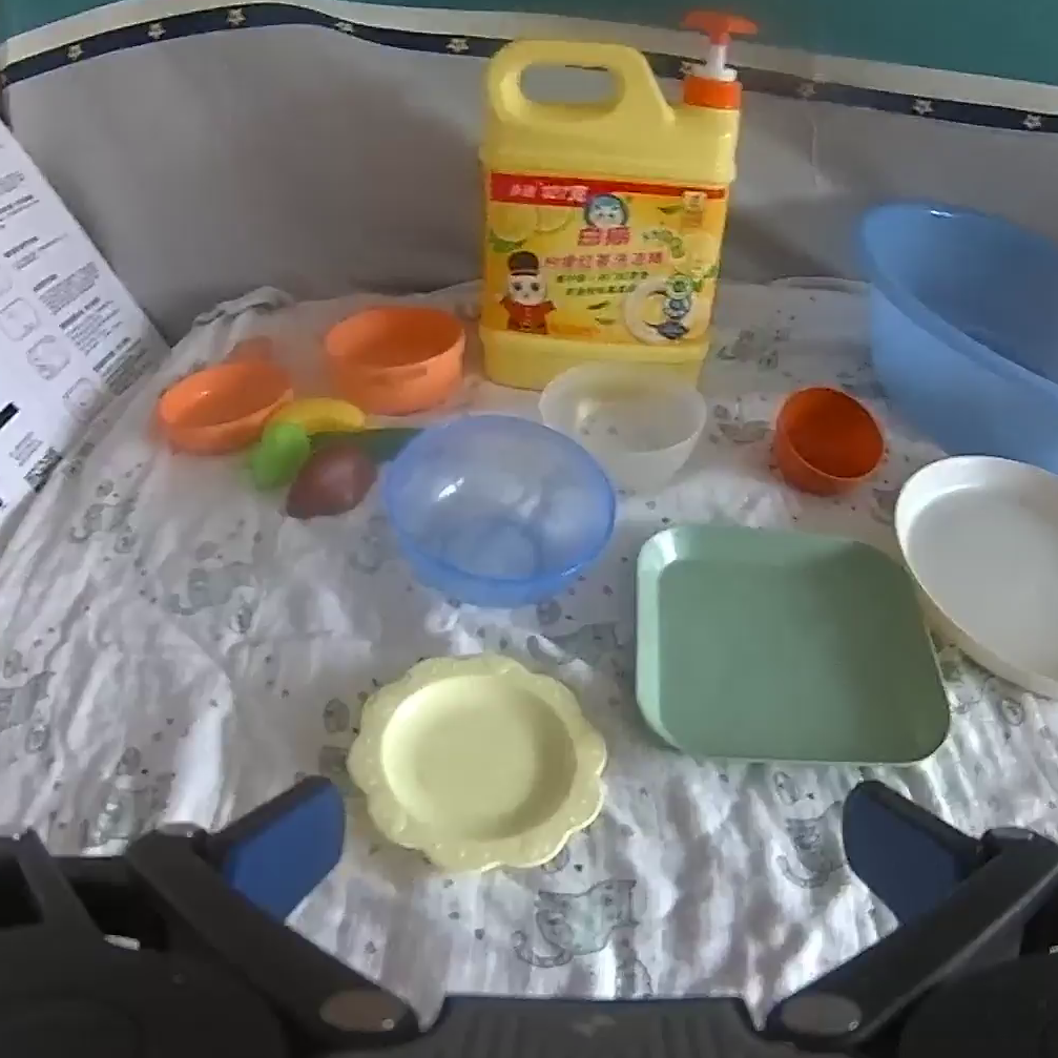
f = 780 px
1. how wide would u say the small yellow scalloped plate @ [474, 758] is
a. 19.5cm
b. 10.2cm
b
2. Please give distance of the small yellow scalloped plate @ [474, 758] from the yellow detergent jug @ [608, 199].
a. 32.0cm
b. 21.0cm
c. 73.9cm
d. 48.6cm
a
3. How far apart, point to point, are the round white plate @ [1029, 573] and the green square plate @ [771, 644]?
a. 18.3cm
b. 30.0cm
a
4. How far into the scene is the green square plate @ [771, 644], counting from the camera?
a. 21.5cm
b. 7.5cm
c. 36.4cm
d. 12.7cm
c
